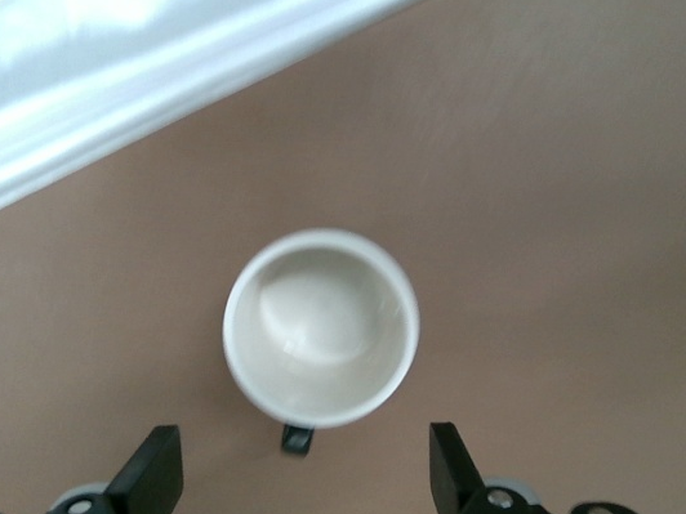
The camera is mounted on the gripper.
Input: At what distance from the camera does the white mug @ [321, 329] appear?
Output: roughly 311 millimeters
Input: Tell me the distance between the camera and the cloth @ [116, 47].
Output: roughly 304 millimeters
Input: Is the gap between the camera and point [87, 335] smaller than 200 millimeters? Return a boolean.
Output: false
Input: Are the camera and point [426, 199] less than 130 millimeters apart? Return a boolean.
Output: false
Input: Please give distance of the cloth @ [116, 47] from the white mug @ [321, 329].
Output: roughly 216 millimeters
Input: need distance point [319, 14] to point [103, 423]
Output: roughly 299 millimeters
